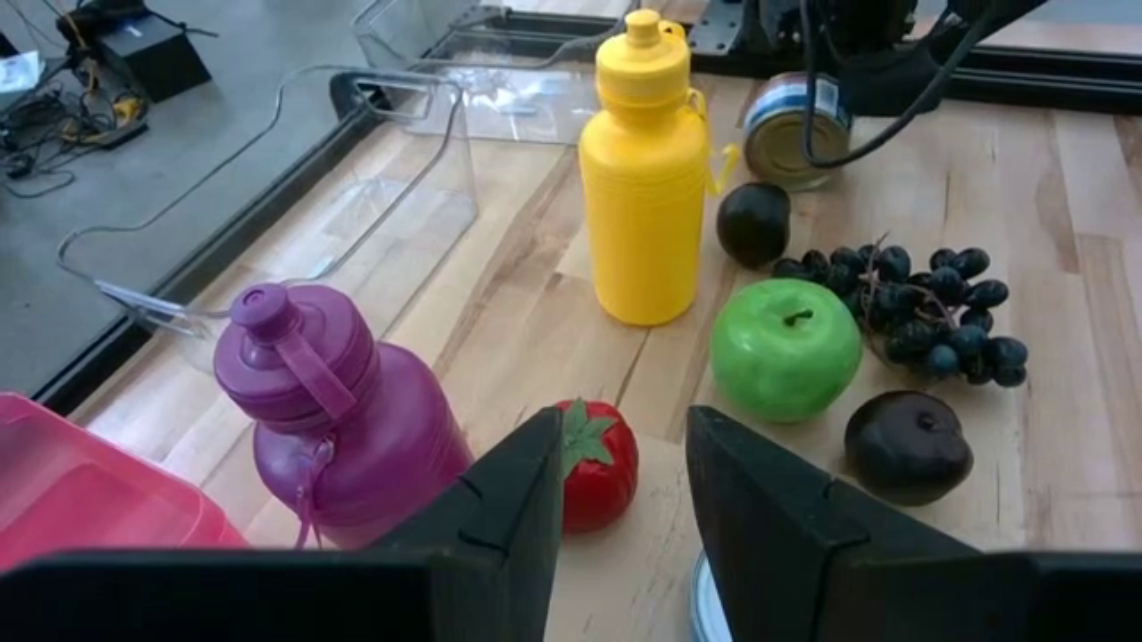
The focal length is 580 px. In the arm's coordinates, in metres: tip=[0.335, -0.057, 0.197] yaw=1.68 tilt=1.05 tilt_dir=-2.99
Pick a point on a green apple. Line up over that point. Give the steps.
Green apple: at (787, 332)
Spot straight below the gripper: below the image
Gap right in the image ≈ 0.089 m
Gap up in the image ≈ 0.137 m
Image right, in the arm's axes = (cos(yaw), sin(yaw)) = (cos(1.68), sin(1.68)) = (-0.109, 0.994)
Image up, in the arm's axes = (-sin(yaw), cos(yaw)) = (-0.994, -0.109)
Move = gap right × image right + gap up × image up = 0.089 × (-0.109, 0.994) + 0.137 × (-0.994, -0.109) = (-0.146, 0.074) m
New position = tip + move = (0.335, -0.057) + (-0.146, 0.074) = (0.189, 0.017) m
Distance to move = √((-0.146)² + 0.074²) = 0.164 m
Lined up before the move (within 0.02 m)? 0.164 ≥ 0.02, so no
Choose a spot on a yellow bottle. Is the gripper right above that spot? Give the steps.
Yellow bottle: at (645, 143)
Spot straight below the gripper: below the image
Gap right in the image ≈ 0.020 m
Gap up in the image ≈ 0.213 m
Image right, in the arm's axes = (cos(yaw), sin(yaw)) = (cos(1.68), sin(1.68)) = (-0.109, 0.994)
Image up, in the arm's axes = (-sin(yaw), cos(yaw)) = (-0.994, -0.109)
Move = gap right × image right + gap up × image up = 0.020 × (-0.109, 0.994) + 0.213 × (-0.994, -0.109) = (-0.214, -0.003) m
New position = tip + move = (0.335, -0.057) + (-0.214, -0.003) = (0.121, -0.060) m
Distance to move = √((-0.214)² + (-0.003)²) = 0.214 m
Lined up (within 0.02 m)? 0.214 ≥ 0.02, so no
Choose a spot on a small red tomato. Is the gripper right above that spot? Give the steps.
Small red tomato: at (600, 448)
Spot straight below the gripper: below the image
Gap right in the image ≈ -0.011 m
Gap up in the image ≈ 0.080 m
Image right, in the arm's axes = (cos(yaw), sin(yaw)) = (cos(1.68), sin(1.68)) = (-0.109, 0.994)
Image up, in the arm's axes = (-sin(yaw), cos(yaw)) = (-0.994, -0.109)
Move = gap right × image right + gap up × image up = -0.011 × (-0.109, 0.994) + 0.080 × (-0.994, -0.109) = (-0.078, -0.020) m
New position = tip + move = (0.335, -0.057) + (-0.078, -0.020) = (0.257, -0.077) m
Distance to move = √((-0.078)² + (-0.020)²) = 0.081 m
Lined up (within 0.02 m)? 0.081 ≥ 0.02, so no
